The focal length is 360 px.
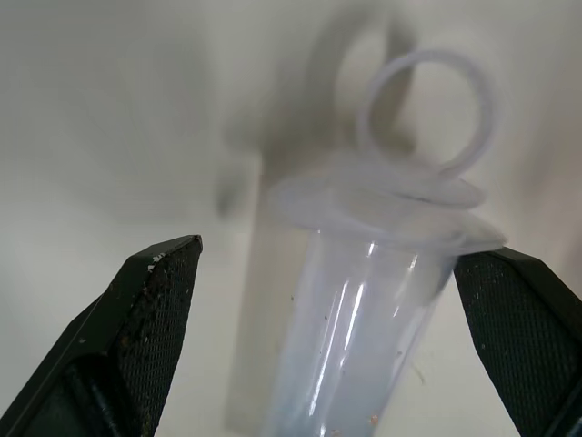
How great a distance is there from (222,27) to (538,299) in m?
0.097

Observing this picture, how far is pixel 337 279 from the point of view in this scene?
0.102 meters

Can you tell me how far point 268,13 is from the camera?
9.2 centimetres

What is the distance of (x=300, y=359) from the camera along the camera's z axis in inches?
4.64

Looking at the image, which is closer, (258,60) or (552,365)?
(552,365)

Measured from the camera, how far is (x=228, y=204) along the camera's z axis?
4.59 inches

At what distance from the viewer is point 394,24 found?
3.64 inches

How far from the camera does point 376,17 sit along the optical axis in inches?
3.63

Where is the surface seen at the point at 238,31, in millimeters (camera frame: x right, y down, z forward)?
(-14, -51, 94)

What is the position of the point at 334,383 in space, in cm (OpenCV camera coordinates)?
(1.3, 5.2, 11.3)

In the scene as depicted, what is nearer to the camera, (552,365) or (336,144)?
(552,365)

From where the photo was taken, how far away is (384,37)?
0.094m

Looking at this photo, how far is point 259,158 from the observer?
0.110 m

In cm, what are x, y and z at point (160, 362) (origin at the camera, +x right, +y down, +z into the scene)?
(-2.7, 2.9, 7.2)

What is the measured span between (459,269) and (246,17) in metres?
0.086

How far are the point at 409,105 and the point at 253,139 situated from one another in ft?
0.151

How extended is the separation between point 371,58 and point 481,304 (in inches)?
2.72

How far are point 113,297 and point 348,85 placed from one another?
0.259 feet

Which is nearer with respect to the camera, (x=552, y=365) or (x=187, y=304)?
(x=552, y=365)

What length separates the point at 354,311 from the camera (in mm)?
103

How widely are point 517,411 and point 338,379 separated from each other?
53 mm
